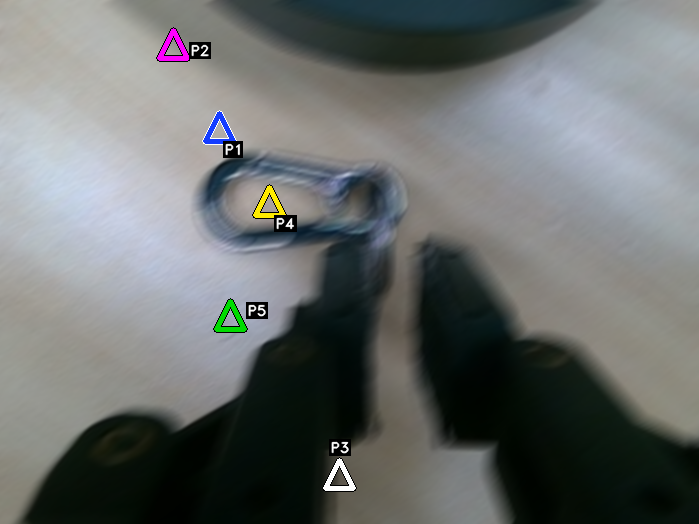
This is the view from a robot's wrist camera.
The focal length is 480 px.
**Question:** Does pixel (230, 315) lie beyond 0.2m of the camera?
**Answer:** No

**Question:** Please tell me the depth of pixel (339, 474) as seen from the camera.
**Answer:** 0.130m

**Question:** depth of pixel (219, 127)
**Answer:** 0.118m

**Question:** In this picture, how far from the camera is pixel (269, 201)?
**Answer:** 0.120m

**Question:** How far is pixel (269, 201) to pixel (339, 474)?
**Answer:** 0.076m

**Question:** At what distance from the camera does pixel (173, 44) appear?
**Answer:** 0.115m

